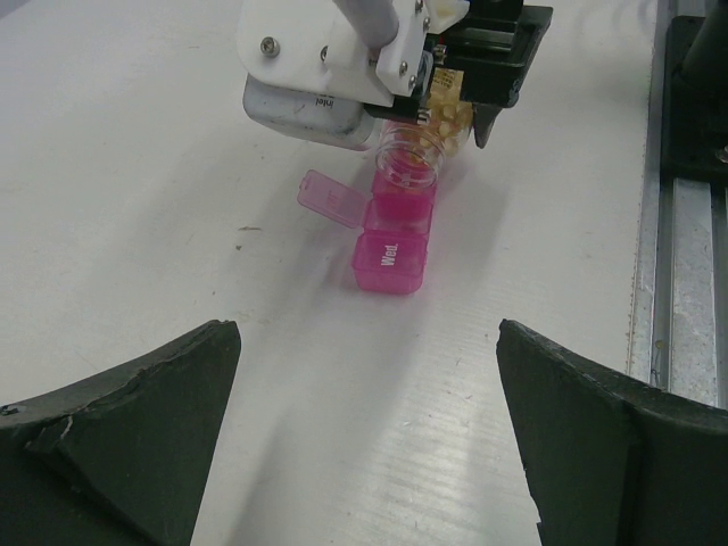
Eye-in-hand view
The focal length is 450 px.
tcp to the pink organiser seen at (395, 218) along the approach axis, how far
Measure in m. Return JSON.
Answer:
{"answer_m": 0.112}
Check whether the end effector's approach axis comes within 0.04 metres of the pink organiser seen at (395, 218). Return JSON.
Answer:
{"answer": false}
